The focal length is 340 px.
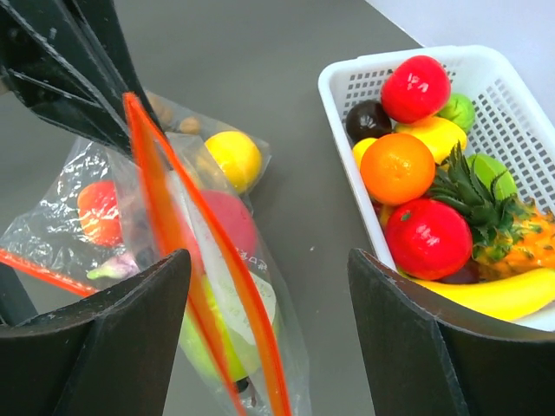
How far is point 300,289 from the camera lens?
415mm

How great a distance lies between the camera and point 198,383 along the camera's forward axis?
1.211ft

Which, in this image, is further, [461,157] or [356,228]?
[356,228]

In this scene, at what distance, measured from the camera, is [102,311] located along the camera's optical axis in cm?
8.1

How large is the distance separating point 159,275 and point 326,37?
58.9 centimetres

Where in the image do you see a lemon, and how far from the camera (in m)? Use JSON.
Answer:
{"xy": [234, 156], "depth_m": 0.397}

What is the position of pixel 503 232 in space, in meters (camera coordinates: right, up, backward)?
(0.236, -0.023, -0.352)

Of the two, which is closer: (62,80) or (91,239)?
(62,80)

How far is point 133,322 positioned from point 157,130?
0.304 ft

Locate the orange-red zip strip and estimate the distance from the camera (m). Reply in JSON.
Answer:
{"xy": [178, 234], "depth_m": 0.156}

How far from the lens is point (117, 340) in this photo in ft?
0.26

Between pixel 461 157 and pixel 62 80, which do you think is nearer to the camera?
pixel 62 80

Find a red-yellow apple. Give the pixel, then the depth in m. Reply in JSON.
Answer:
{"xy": [98, 211], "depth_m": 0.360}

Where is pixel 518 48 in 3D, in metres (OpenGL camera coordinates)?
(0.348, 0.234, -0.485)

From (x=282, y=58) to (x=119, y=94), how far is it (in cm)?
47.1

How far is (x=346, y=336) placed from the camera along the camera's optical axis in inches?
15.66

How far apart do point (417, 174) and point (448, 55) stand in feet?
0.72

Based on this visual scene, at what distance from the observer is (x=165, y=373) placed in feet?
0.38

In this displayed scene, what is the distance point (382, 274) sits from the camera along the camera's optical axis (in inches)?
4.38

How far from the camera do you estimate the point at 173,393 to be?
0.36 metres
